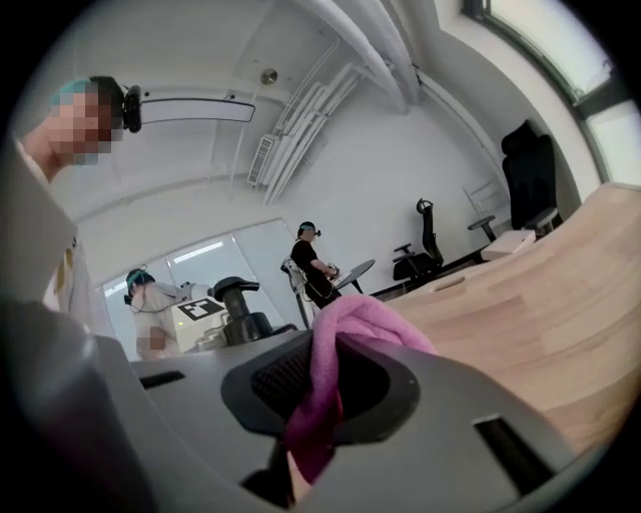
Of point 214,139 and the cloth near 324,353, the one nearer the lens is the cloth near 324,353.
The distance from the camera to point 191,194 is 2.03m.
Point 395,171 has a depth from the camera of 1.71m.
